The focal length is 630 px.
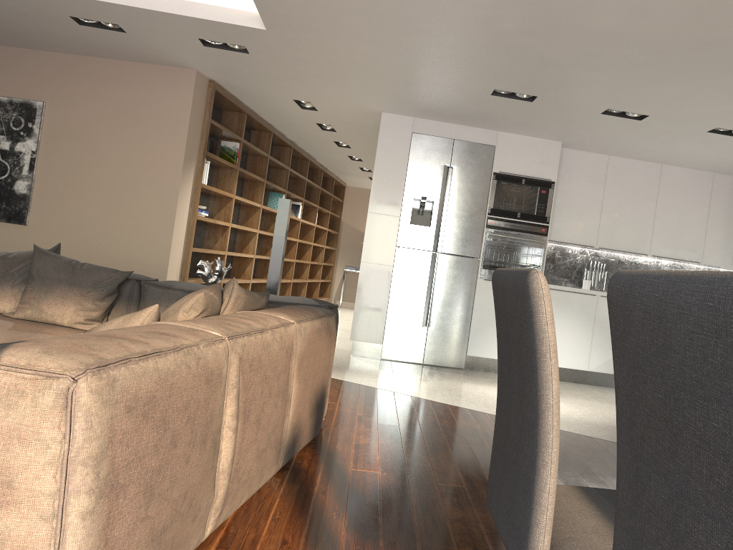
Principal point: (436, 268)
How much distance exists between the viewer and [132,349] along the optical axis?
1443 mm

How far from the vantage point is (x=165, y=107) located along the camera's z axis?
5826 millimetres

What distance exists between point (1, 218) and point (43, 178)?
1.75 ft

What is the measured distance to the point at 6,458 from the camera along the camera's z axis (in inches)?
46.6

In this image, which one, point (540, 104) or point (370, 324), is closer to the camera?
point (540, 104)

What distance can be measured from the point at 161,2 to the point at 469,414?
361cm

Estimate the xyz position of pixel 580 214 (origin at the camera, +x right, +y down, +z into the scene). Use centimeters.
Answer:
(159, -59, 689)

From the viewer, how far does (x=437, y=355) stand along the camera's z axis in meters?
6.48

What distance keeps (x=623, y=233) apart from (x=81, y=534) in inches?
252

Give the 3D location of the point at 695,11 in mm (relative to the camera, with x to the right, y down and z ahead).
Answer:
(1372, -1359, 3324)

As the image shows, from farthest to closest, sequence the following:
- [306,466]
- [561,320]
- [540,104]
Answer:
[561,320] > [540,104] > [306,466]

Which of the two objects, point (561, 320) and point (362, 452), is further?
point (561, 320)

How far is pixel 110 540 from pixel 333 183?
34.8 feet

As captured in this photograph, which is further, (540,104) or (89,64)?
(89,64)

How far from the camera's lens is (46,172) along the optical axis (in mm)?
5884

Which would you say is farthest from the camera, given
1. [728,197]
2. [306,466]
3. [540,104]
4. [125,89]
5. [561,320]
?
[728,197]

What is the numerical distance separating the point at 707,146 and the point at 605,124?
1077 mm

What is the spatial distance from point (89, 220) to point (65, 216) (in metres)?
0.23

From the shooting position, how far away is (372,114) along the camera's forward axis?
657cm

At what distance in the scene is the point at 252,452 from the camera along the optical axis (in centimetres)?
212

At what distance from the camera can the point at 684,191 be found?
701 cm

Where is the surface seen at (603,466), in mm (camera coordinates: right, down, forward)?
(934, 1106, 3521)

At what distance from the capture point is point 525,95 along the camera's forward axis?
5.24m
